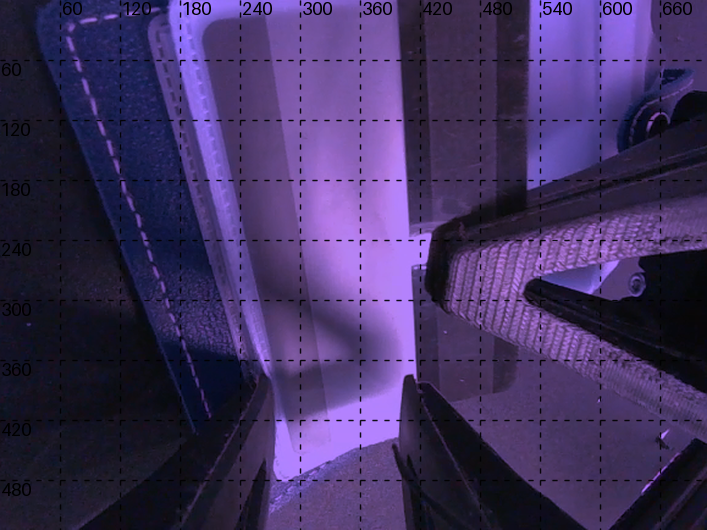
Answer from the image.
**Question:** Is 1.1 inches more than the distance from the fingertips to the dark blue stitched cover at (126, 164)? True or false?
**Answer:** false

